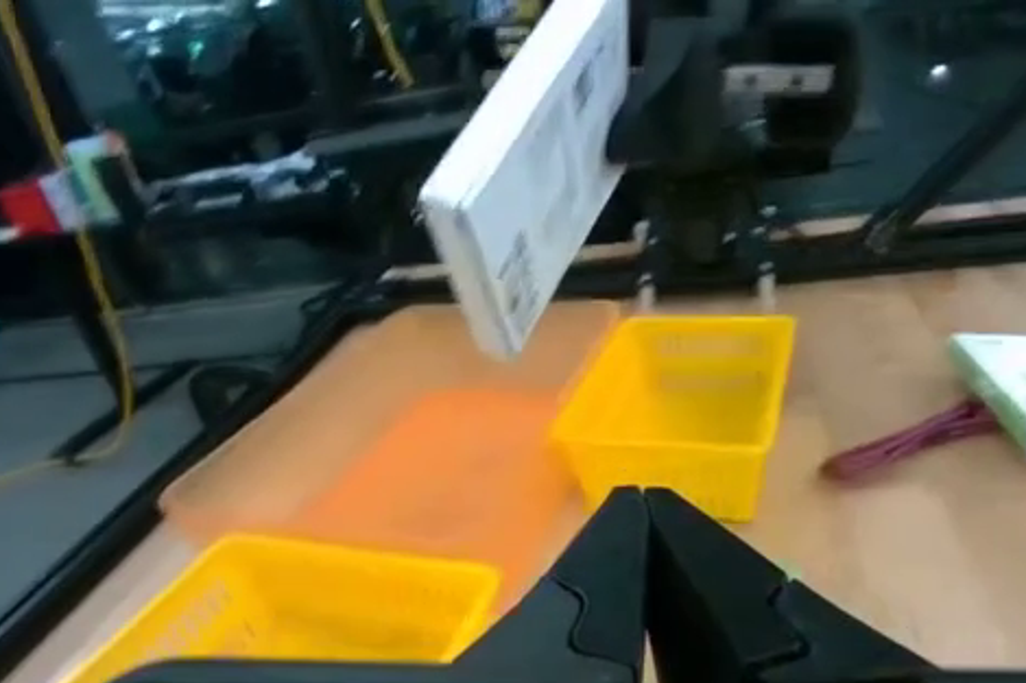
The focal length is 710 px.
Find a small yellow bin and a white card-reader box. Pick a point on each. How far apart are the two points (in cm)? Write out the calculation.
Small yellow bin: pixel (278, 598), depth: about 33.5 cm
White card-reader box: pixel (520, 184), depth: about 21.4 cm
Difference in the image plane: about 20.1 cm
Depth difference = 33.5 - 21.4 = 12.1 cm
Straight-line distance = sqrt(difference in the image plane^2 + depth difference^2) = sqrt(20.1^2 + 12.1^2) = 23.5 cm
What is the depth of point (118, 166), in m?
2.086
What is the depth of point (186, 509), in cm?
35.5
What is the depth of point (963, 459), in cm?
38.1
